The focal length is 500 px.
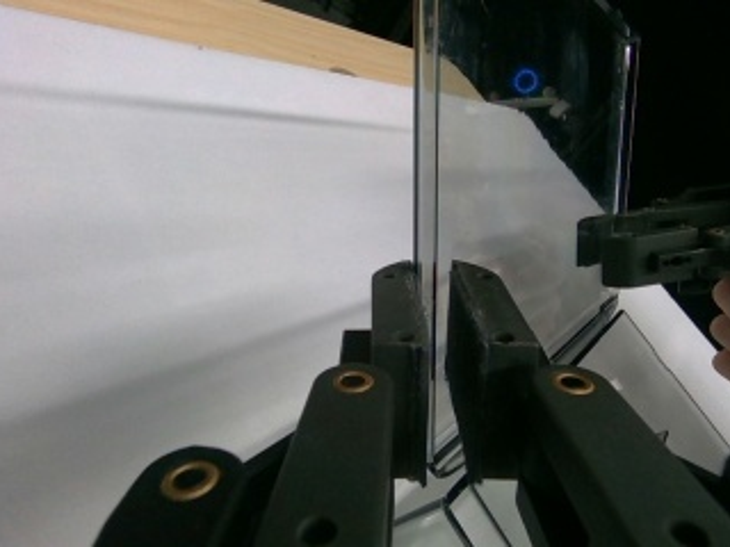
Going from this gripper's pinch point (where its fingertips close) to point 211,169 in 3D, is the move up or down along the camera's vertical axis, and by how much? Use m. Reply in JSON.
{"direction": "up", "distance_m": 0.047}

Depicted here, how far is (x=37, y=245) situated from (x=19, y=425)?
0.049 m

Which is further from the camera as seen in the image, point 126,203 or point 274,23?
point 274,23

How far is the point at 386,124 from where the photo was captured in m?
0.309

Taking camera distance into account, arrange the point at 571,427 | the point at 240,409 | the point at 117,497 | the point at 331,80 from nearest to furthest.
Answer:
the point at 571,427, the point at 117,497, the point at 240,409, the point at 331,80

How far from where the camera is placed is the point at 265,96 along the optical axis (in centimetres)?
24.4

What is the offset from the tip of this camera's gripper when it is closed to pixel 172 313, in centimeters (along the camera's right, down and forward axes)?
(-7.0, 0.4, 3.2)

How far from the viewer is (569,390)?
66 mm

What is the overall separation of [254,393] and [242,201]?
0.255ft

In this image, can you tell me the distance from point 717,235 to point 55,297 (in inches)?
9.45

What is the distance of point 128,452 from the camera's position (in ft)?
0.385

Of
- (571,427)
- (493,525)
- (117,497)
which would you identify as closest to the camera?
(571,427)

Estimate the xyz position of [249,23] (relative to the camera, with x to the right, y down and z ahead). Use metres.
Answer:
(-0.075, -0.163, 0.325)

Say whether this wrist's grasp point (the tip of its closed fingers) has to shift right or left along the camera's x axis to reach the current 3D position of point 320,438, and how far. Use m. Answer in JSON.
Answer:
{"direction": "left", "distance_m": 0.020}

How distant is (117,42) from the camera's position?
0.201 meters

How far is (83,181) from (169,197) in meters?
0.026

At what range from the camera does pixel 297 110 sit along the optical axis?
254mm

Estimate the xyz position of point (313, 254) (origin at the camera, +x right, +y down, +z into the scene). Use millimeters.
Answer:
(-20, -8, 197)

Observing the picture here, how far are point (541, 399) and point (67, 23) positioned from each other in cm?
21.4

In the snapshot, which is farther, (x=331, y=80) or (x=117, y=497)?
(x=331, y=80)

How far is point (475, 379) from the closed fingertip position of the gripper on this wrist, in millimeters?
35

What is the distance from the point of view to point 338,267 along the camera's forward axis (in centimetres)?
20.1

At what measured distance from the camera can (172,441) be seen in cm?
12.5

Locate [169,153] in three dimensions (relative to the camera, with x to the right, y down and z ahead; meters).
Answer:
(-0.070, -0.043, 0.182)

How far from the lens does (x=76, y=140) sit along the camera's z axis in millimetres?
161

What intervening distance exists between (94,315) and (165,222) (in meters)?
0.042
